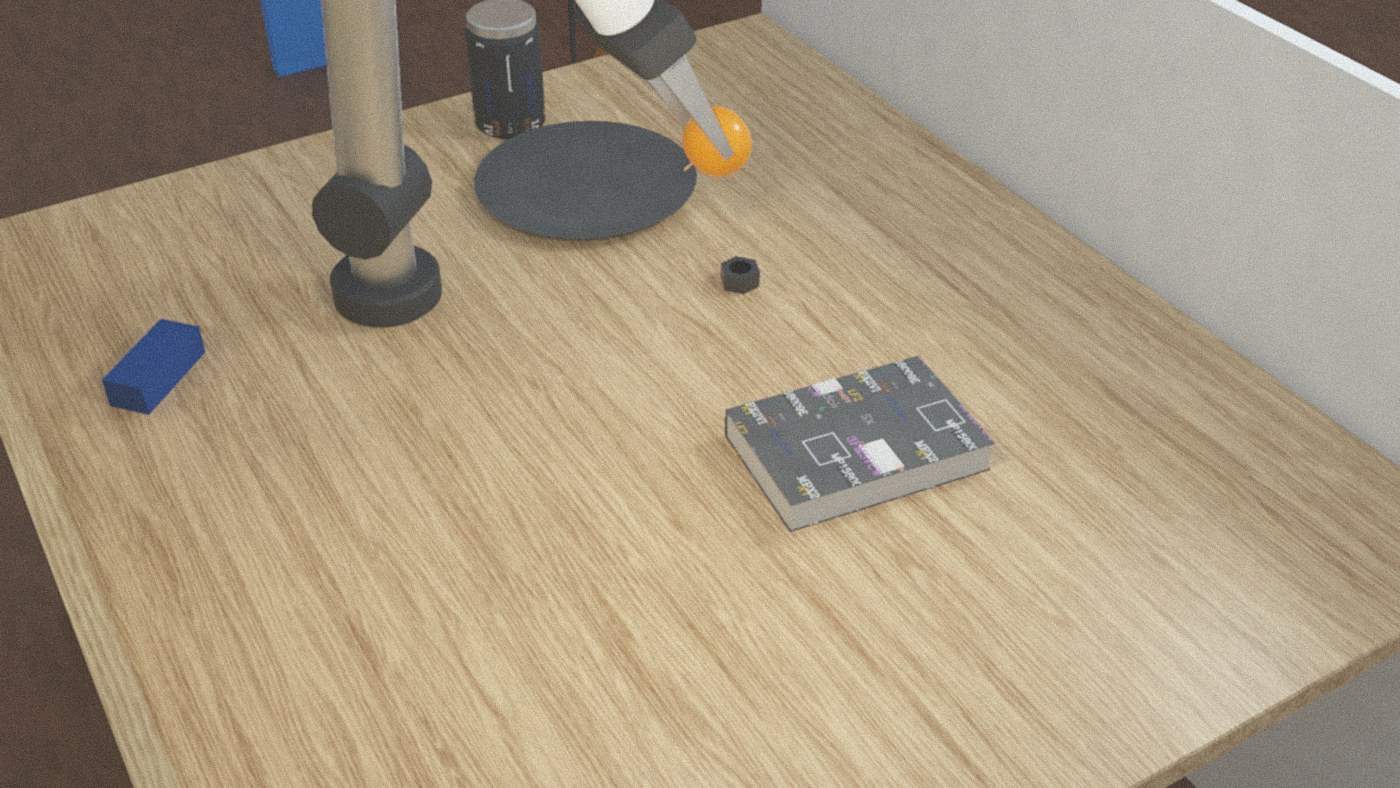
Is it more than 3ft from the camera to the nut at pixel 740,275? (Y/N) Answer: Y
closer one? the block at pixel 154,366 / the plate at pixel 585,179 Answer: block
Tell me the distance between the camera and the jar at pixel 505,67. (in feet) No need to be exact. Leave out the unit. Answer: 6
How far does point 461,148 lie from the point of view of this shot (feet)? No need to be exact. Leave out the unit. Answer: 6
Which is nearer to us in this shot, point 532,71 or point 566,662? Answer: point 566,662
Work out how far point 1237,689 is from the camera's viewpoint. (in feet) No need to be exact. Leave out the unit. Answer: 4
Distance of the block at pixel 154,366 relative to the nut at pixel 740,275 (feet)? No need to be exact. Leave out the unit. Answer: 2
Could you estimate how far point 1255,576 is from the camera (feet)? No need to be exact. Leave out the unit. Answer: 4
